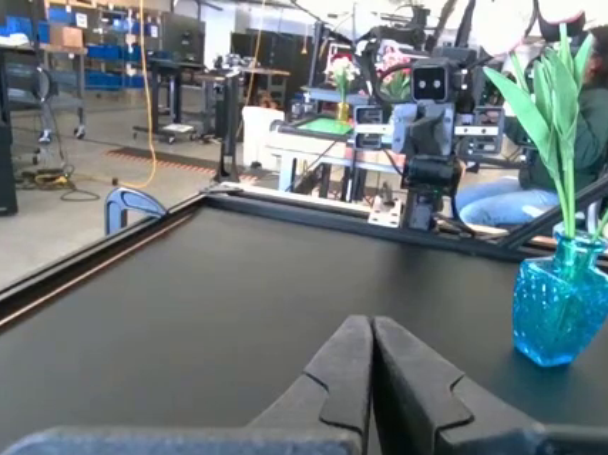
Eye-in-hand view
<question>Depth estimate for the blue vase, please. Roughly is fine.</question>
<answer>That's 41 cm.</answer>
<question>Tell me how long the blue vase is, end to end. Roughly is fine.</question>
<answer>13 cm or so.</answer>
